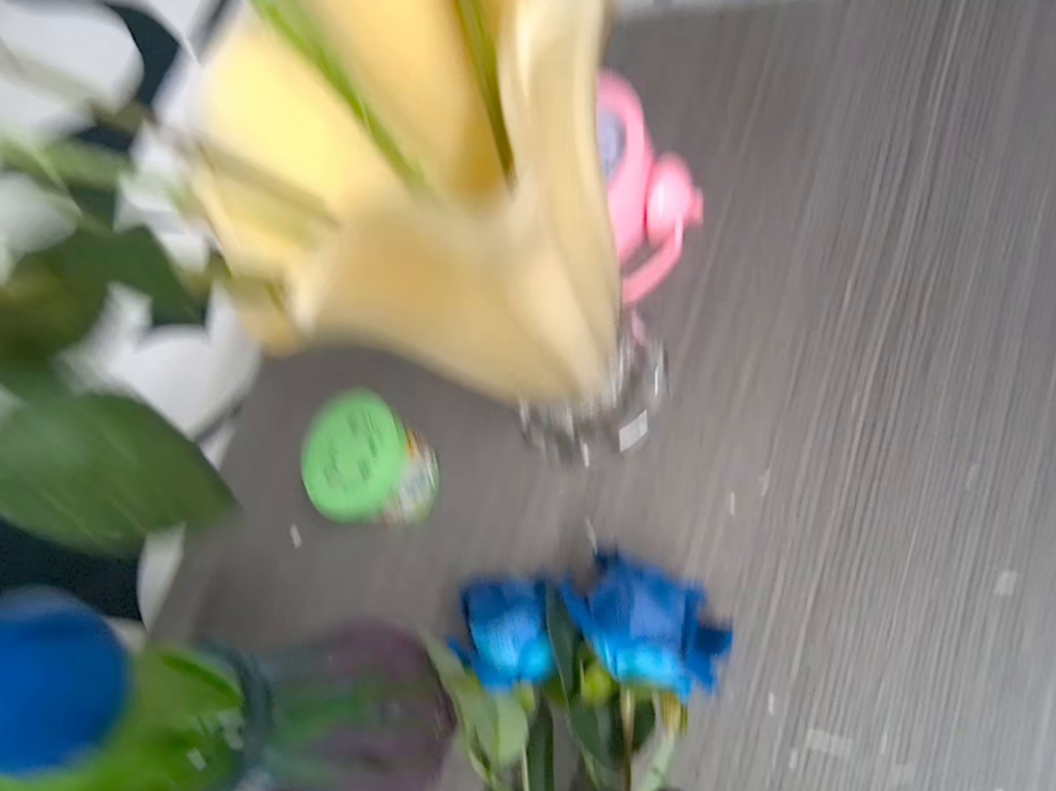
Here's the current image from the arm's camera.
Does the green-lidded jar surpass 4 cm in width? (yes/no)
yes
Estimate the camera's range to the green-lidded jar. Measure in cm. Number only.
37
